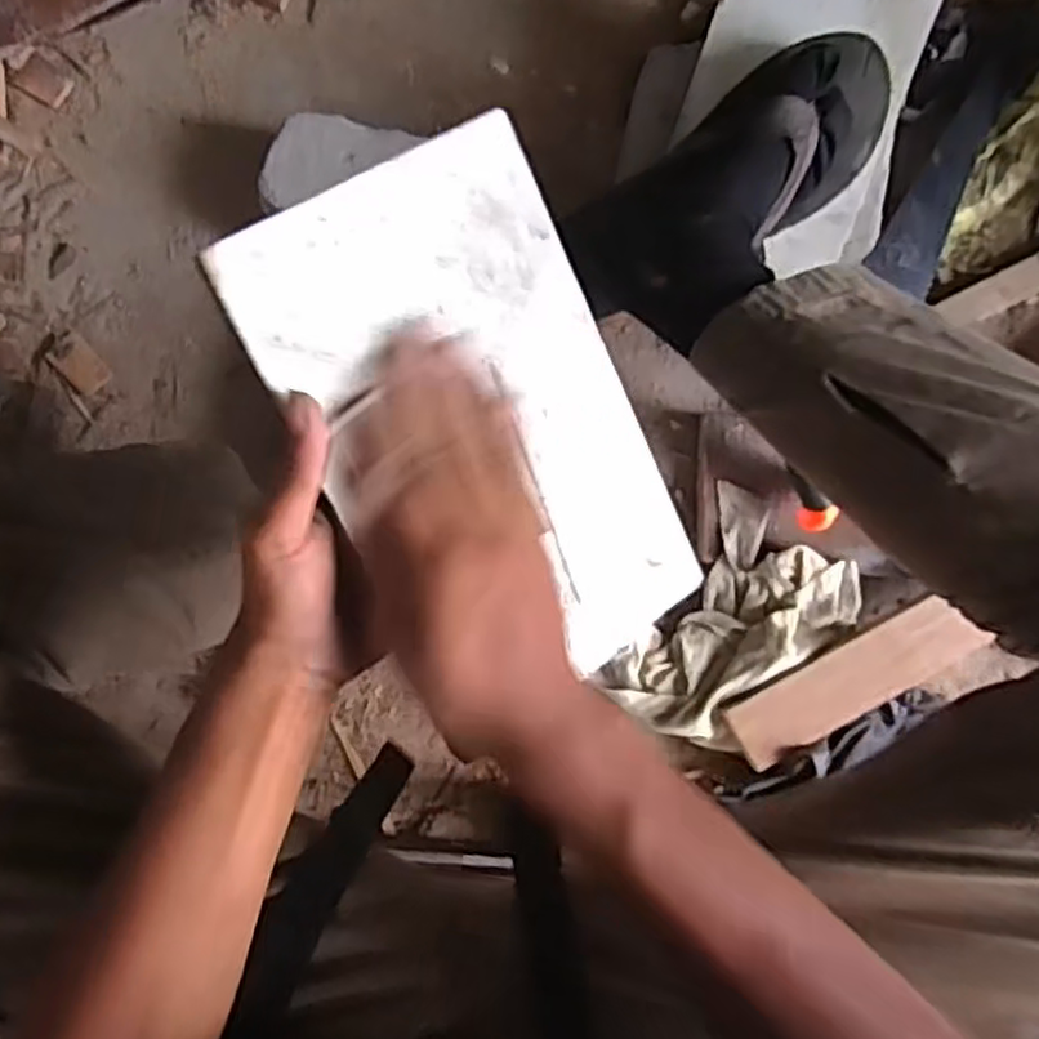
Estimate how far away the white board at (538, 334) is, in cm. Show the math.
Opposite edges: (350, 180), (592, 675)
Actual size ≈ 24.3 cm
Apparent size = sqrt((592 - 350)^2 + (675 - 180)^2) = 551 px
Focal length ≈ 900 px
Distance from the camera = focal length * actual size / apparent size = 900 * 24.3 / 551 = 39.7 cm
